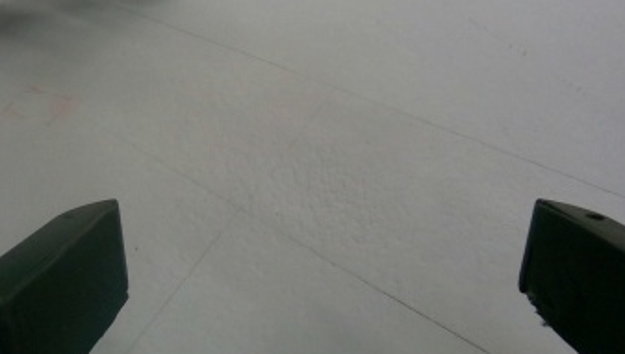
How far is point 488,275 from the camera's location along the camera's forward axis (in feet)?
0.578

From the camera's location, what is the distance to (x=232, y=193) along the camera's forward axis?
209mm

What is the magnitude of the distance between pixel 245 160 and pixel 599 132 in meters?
0.179

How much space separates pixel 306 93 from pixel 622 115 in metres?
0.162

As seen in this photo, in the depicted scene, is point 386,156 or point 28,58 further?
point 28,58

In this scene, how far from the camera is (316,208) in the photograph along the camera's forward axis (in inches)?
7.87

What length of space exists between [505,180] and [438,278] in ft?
0.200

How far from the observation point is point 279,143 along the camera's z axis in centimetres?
22.3

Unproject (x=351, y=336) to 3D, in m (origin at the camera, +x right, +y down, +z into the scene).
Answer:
(0.016, 0.066, 0.167)

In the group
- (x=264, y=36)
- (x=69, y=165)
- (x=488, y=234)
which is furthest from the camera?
(x=264, y=36)

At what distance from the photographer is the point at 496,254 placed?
0.181m

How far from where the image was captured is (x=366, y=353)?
0.163 meters

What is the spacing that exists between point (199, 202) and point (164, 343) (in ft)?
0.231

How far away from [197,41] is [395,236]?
191 mm

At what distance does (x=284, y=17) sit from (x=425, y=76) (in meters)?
0.107

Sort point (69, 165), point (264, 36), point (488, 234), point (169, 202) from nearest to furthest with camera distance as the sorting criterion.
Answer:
point (488, 234), point (169, 202), point (69, 165), point (264, 36)

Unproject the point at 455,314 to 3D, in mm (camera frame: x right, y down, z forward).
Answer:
(59, 57, 169)

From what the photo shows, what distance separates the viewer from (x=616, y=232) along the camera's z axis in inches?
3.06

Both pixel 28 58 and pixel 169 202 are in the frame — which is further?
pixel 28 58

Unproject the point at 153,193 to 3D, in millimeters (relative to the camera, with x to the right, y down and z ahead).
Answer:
(-87, 9, 214)

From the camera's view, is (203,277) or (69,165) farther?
(69,165)

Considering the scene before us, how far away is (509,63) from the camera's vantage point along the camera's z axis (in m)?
0.238

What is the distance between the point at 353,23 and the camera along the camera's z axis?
27.0 cm
